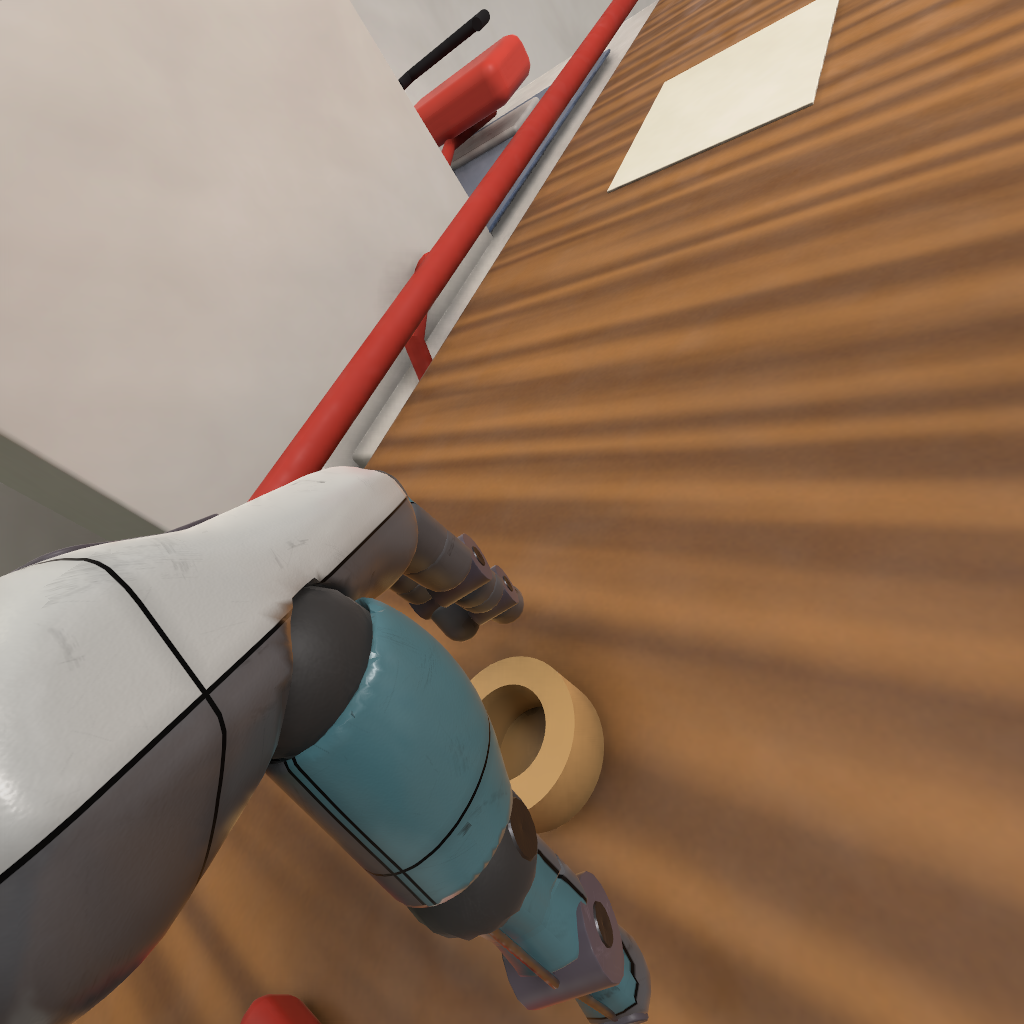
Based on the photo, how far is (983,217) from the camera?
286 mm

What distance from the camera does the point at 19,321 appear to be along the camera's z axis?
1.501 ft

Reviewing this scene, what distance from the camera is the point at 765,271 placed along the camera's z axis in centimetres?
35.8

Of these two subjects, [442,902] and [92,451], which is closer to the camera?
[442,902]

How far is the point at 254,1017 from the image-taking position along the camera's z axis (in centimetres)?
21.1

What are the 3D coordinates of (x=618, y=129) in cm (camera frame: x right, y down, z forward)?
(13.9, -49.8, 69.3)

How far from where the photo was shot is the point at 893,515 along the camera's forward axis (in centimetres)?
21.9

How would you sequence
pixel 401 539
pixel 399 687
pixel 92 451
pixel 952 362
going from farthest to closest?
pixel 92 451, pixel 952 362, pixel 401 539, pixel 399 687

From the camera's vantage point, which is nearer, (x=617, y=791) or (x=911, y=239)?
(x=617, y=791)

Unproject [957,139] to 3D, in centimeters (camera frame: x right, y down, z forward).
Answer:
(27.9, -23.3, 33.3)

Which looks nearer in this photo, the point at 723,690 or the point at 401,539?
the point at 401,539

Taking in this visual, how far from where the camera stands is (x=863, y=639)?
0.20 m

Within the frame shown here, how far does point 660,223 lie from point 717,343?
8.04 inches

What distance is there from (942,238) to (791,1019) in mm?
363

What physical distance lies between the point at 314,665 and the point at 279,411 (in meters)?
0.62

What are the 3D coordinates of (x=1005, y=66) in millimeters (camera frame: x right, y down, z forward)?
(325, -293, 350)

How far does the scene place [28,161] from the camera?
1.515ft

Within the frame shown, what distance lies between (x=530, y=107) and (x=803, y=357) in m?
1.29

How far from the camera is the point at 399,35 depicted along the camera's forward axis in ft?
5.28

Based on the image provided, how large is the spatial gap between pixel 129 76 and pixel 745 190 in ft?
1.94

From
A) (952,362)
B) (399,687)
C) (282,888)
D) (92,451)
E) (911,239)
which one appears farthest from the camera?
(92,451)

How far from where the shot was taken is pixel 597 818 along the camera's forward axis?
0.693 feet

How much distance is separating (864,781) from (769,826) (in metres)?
0.03
